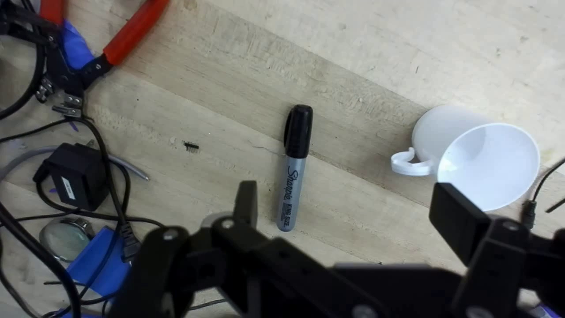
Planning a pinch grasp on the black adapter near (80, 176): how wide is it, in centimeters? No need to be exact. approximately 7cm
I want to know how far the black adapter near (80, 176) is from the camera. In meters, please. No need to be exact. approximately 0.31m
